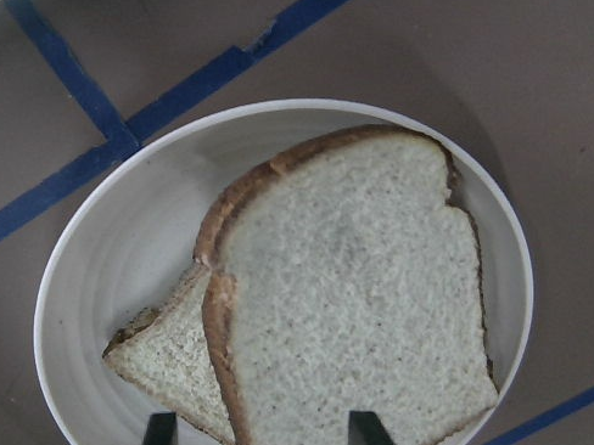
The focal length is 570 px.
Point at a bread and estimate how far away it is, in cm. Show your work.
Pixel: (343, 305)
Opposite edges: (210, 357), (479, 272)
Size in pixels = √((479 - 210)² + (357 - 272)²) = 282 px
Real size ≈ 10.0 cm
Depth = focal length · real size / size in pixels = 570 · 10.0 / 282 = 20.2 cm
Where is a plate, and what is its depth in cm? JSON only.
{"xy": [122, 252], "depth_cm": 22.2}
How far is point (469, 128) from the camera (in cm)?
22.0
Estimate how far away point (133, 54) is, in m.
0.200
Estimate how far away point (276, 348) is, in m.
0.193
